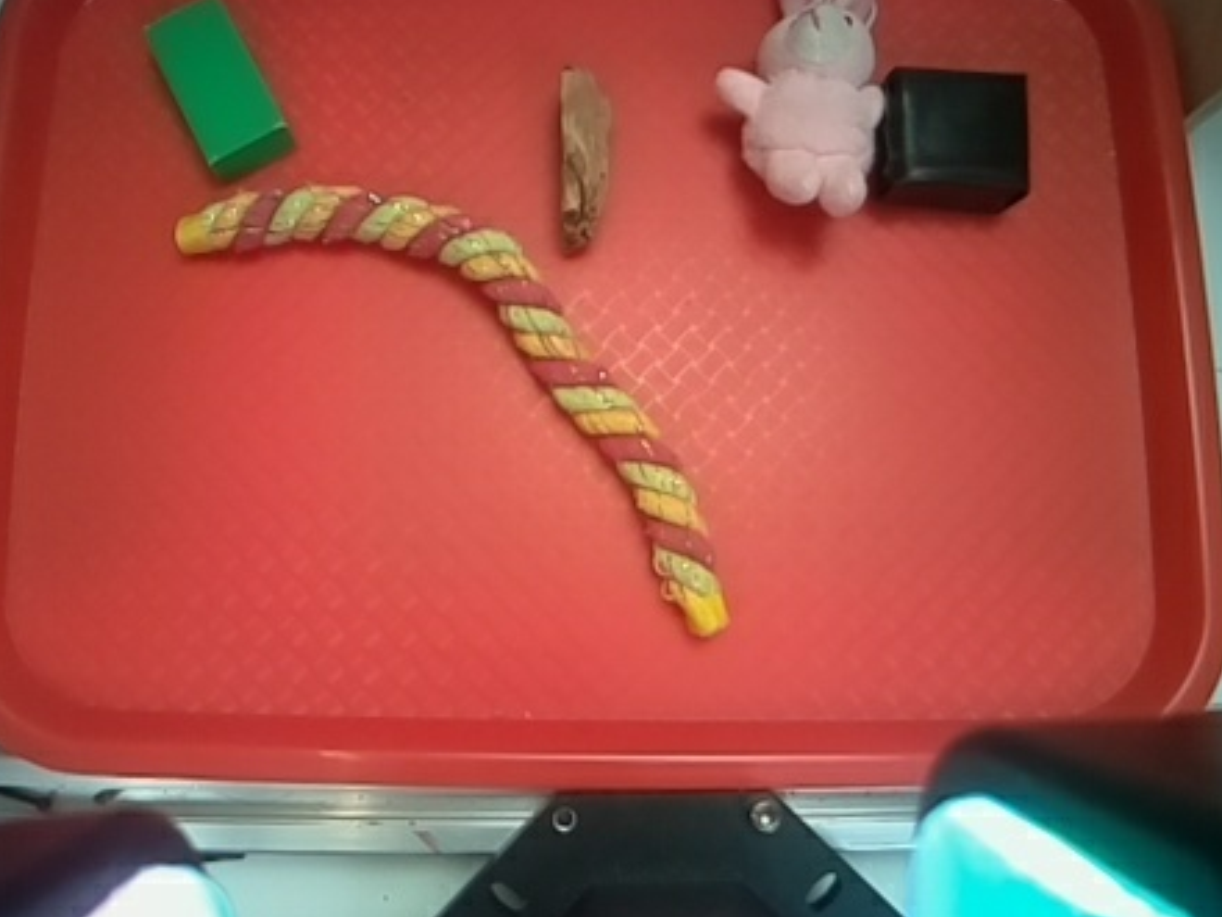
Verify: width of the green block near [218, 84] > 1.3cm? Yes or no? Yes
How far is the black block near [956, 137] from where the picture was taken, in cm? 28.5cm from the camera.
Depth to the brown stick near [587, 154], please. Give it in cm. 28.5cm, roughly.
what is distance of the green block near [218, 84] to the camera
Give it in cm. Roughly 29.6cm from the viewpoint.
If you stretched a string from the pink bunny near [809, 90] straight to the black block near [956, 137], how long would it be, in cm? Close to 5.0cm.
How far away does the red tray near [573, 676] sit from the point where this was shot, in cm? It's roughly 28.6cm from the lens.
